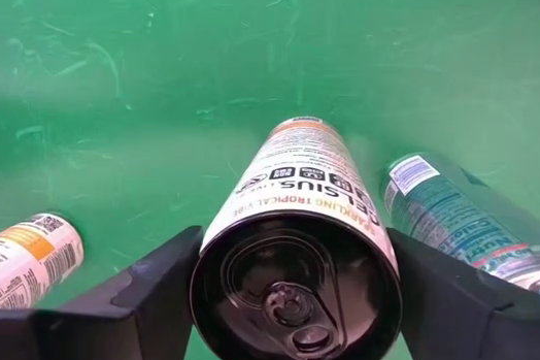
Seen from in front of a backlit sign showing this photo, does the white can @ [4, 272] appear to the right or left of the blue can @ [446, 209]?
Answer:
left
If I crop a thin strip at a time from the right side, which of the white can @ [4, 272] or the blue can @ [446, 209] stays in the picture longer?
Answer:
the white can
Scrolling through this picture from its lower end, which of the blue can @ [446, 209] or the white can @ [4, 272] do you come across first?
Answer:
the white can
